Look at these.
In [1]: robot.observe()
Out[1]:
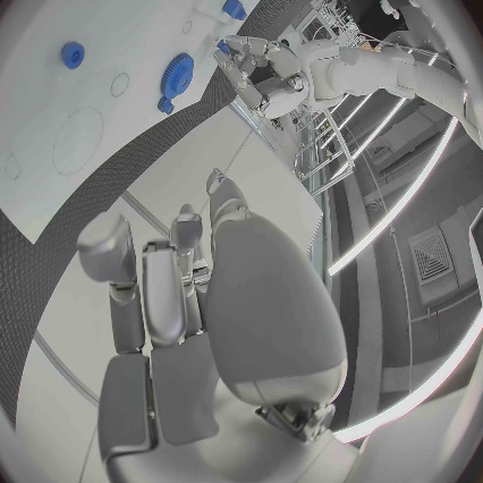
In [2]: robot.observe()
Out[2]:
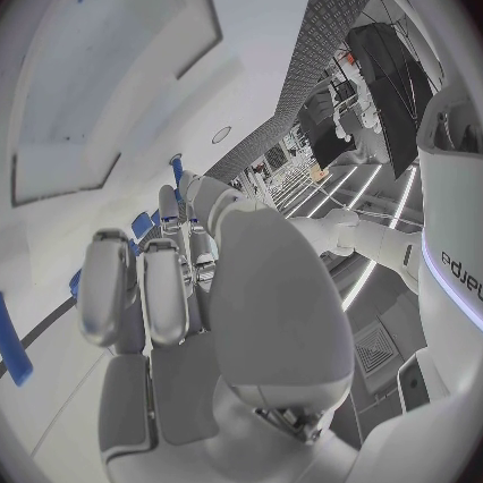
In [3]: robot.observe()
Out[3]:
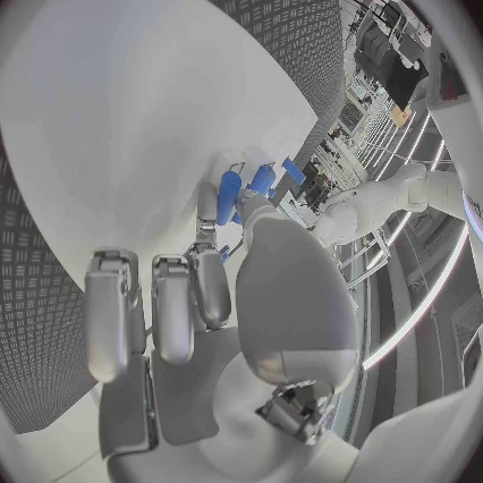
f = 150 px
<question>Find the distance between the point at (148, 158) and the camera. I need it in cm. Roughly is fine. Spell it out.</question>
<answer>Six centimetres.</answer>
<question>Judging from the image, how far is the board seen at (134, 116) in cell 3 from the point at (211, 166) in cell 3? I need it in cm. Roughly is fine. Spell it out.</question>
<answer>Seven centimetres.</answer>
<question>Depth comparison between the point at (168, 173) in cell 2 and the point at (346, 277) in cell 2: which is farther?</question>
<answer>The point at (346, 277) in cell 2.</answer>
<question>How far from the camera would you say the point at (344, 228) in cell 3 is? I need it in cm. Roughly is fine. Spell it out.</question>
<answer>Thirty-four centimetres.</answer>
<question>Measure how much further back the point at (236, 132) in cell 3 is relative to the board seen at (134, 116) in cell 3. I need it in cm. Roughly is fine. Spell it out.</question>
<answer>Six centimetres.</answer>
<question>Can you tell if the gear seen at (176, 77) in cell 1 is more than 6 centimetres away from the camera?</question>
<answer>Yes.</answer>
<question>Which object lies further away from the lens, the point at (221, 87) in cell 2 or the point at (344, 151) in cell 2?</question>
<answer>The point at (344, 151) in cell 2.</answer>
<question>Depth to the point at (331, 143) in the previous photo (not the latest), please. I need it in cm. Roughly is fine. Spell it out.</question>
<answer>Two hundred eighty-four centimetres.</answer>
